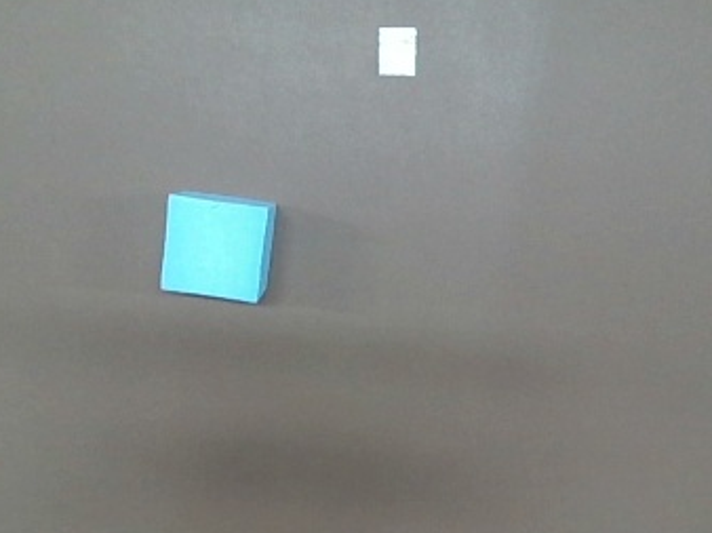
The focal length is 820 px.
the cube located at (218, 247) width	0.068 meters.
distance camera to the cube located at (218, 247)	0.508 meters.
